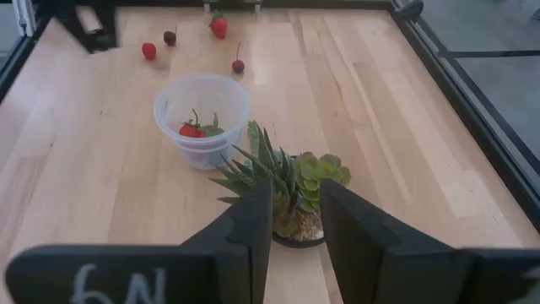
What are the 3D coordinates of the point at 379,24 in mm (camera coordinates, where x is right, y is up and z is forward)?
(246, 286, 604)

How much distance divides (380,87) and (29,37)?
62.6 cm

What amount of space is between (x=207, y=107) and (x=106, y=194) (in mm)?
165

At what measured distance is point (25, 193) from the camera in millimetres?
318

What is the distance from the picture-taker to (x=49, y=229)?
0.298 meters

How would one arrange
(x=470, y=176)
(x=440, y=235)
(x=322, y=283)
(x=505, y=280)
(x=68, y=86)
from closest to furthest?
(x=505, y=280) → (x=322, y=283) → (x=440, y=235) → (x=470, y=176) → (x=68, y=86)

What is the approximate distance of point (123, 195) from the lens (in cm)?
32.8

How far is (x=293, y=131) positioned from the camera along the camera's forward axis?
0.408m

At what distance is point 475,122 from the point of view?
1.414 feet

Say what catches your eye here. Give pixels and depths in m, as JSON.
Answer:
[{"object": "potted green plant", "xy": [283, 186], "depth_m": 0.241}]

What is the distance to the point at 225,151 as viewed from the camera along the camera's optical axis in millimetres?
340

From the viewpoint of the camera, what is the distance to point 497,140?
410mm

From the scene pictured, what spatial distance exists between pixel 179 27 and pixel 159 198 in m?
0.368

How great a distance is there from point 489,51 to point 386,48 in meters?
2.506

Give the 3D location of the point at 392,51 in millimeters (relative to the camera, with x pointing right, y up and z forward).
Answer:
(251, 206, 550)

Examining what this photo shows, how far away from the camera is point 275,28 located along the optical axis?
0.561 meters

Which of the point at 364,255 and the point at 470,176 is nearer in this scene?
the point at 364,255

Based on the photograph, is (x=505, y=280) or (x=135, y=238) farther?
(x=135, y=238)
